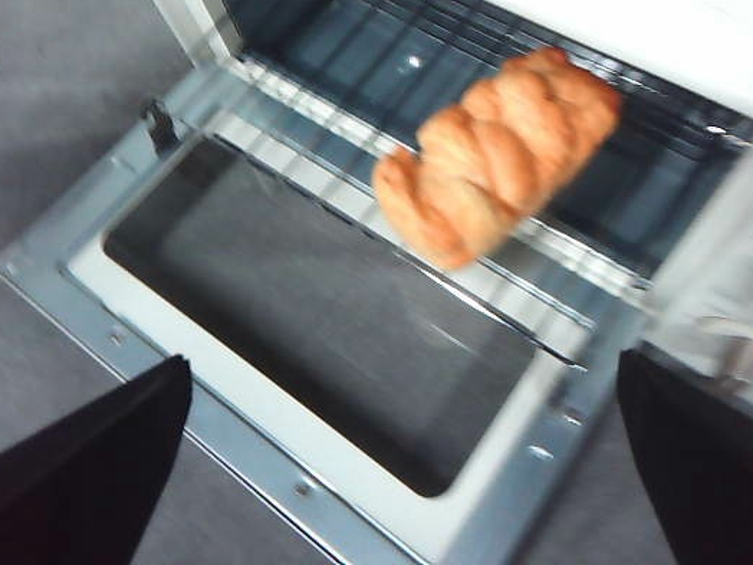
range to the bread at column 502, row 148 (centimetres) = 25.1
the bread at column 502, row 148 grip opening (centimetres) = 5.5
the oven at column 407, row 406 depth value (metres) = 0.333
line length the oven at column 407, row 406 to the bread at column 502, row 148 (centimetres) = 15.3
